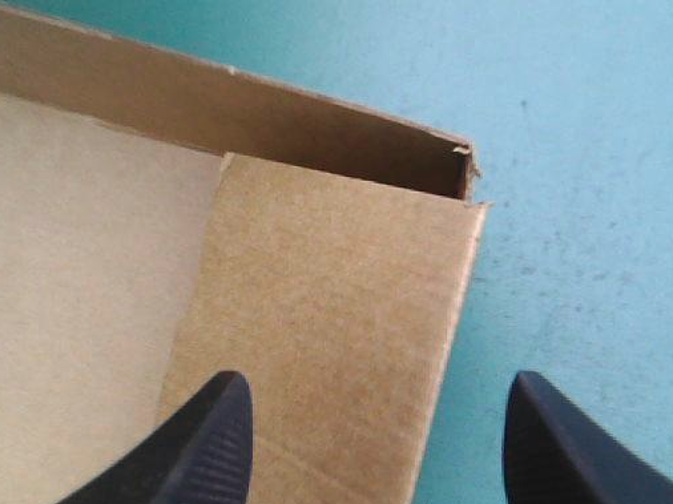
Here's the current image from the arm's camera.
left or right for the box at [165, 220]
Left.
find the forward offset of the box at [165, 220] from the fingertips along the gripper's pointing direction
16.9 centimeters.
